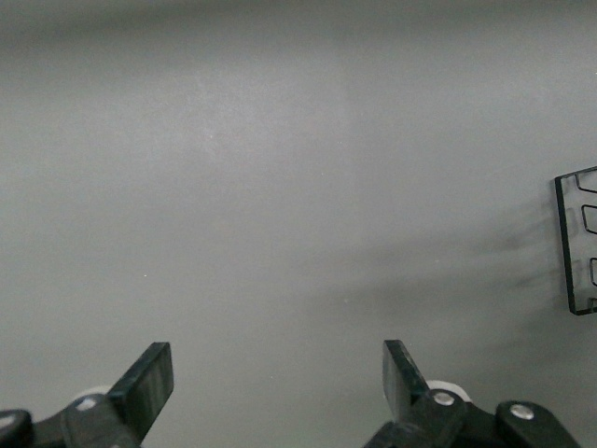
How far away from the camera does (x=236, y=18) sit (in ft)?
1.719

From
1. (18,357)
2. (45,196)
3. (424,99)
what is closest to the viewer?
(424,99)

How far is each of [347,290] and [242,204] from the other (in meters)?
0.217

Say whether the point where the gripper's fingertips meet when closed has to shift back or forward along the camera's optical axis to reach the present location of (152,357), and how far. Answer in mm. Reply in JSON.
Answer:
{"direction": "back", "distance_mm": 30}

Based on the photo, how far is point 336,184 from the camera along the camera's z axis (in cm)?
55.9

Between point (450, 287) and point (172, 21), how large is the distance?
590mm

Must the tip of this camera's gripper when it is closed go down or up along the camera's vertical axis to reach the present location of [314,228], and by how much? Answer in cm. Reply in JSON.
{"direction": "up", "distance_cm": 6.2}

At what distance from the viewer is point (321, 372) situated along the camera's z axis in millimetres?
611

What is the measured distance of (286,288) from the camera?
0.588 m

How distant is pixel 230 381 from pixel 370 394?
0.241 m

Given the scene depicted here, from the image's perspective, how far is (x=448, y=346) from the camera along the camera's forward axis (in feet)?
1.962

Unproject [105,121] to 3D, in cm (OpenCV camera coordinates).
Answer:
(-30.1, -16.3, 55.1)

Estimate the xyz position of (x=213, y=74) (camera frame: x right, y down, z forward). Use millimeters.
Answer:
(-132, -229, 537)

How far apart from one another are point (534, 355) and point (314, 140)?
1.661ft

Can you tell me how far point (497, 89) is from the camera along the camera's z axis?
531 millimetres

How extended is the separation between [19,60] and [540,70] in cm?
77.5

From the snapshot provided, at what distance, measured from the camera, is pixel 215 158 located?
21.92 inches

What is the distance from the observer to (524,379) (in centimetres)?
60.4

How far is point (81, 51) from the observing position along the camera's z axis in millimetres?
536

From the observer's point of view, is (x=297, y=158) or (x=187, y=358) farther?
(x=187, y=358)

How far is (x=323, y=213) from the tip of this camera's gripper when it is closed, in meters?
0.414

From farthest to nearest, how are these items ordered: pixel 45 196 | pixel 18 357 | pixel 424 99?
pixel 18 357
pixel 45 196
pixel 424 99

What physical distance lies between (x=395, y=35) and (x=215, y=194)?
35.6cm

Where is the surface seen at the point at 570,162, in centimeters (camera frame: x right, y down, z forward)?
(41.0, -9.9, 54.6)

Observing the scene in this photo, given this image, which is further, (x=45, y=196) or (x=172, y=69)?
(x=45, y=196)

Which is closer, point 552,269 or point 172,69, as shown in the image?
point 172,69

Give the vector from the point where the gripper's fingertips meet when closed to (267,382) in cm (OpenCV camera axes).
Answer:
(-4.8, 20.1, 45.2)
